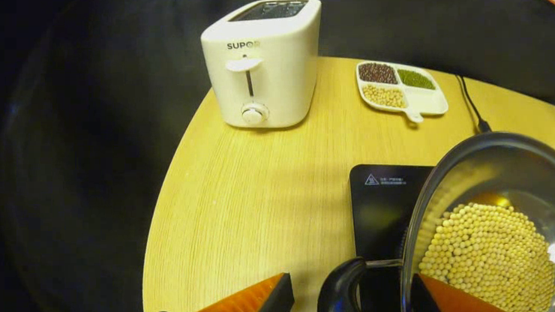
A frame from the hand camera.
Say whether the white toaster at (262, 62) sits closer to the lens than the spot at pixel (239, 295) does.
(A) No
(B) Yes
A
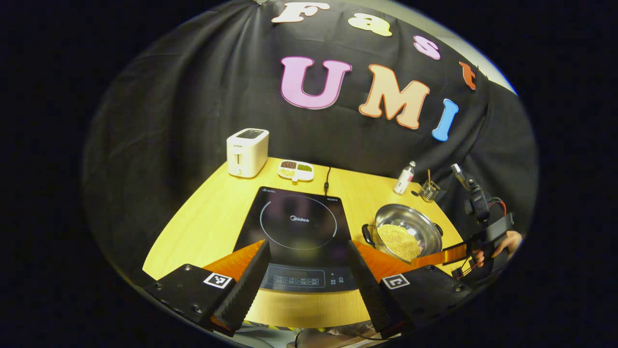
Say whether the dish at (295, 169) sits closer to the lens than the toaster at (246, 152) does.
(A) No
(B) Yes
A
